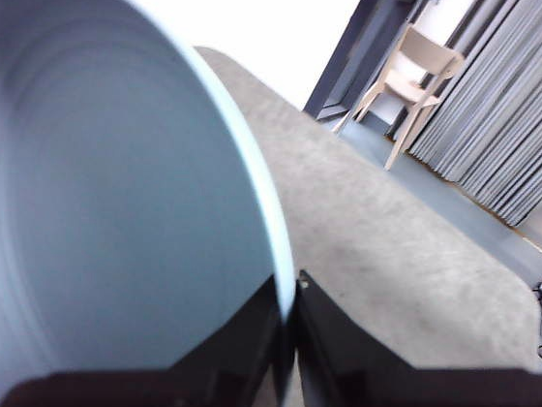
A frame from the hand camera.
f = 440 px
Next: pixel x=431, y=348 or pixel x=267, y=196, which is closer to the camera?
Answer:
Pixel x=267, y=196
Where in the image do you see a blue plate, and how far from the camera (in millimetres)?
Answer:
x=109, y=197, 178 mm
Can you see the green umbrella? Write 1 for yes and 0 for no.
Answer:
0
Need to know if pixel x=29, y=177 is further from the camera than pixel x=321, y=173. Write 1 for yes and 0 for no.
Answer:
0
